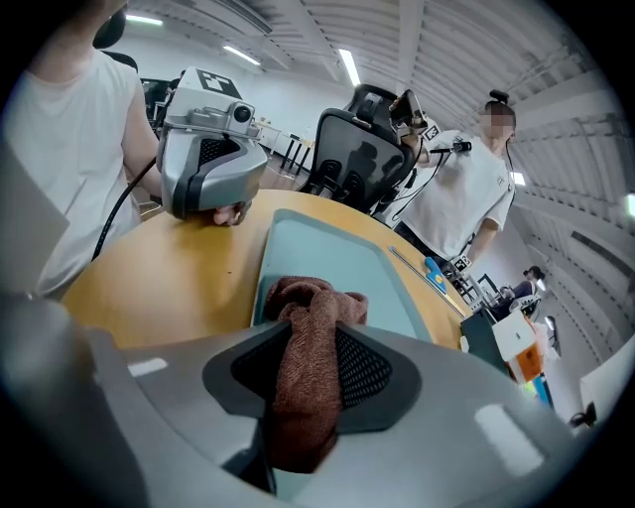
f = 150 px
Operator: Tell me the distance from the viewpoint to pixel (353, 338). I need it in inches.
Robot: 3.0 inches.
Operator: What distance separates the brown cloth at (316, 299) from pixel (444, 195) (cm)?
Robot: 83.3 centimetres.
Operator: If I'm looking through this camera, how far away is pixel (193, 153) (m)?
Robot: 0.071 metres.
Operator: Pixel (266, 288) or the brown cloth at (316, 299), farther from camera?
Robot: Pixel (266, 288).
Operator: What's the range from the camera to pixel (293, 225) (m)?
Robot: 0.244 metres.
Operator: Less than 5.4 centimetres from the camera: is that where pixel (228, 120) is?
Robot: No.
